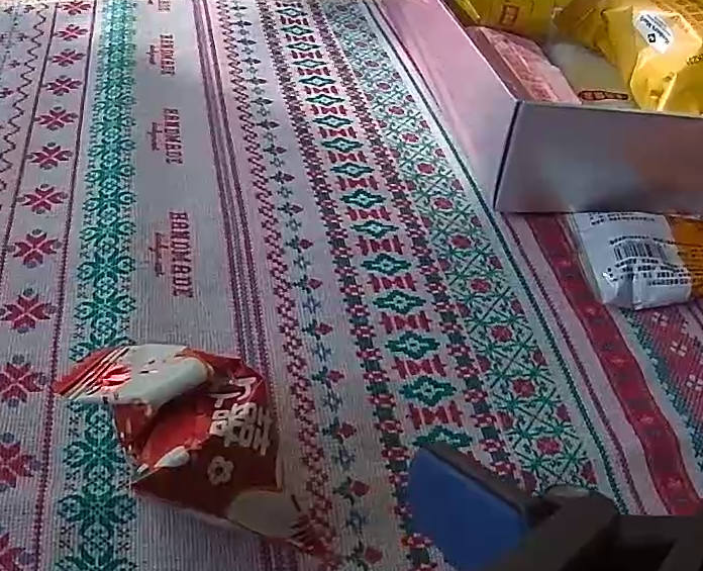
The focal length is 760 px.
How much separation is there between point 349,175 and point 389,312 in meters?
0.07

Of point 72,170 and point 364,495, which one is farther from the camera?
point 72,170

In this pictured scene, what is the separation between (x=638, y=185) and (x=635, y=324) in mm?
60

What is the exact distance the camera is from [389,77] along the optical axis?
34.7 cm

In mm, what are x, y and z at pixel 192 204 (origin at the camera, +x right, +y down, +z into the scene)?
(-55, -28, 258)

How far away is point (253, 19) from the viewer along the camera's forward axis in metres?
0.37

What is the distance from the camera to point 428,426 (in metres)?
0.20

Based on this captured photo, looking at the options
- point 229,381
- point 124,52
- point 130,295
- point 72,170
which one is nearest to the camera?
point 229,381

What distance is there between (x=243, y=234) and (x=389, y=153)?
0.08m

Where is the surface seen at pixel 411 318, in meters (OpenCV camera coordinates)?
(0.019, 0.010, 0.234)

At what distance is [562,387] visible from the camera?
0.22m

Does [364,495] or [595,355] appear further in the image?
[595,355]

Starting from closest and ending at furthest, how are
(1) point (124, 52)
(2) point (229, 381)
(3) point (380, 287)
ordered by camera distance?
(2) point (229, 381) → (3) point (380, 287) → (1) point (124, 52)

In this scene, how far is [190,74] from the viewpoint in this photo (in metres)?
0.33

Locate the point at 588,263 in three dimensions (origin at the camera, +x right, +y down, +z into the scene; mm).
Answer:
(87, -8, 266)

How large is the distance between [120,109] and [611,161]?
0.20 metres

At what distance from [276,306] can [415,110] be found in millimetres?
138

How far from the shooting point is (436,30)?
31.7 centimetres

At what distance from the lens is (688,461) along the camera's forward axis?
207 millimetres

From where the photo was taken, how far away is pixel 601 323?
9.65 inches

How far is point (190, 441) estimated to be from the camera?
0.506ft

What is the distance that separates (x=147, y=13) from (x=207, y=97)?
9.0cm

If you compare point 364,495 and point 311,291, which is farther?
point 311,291
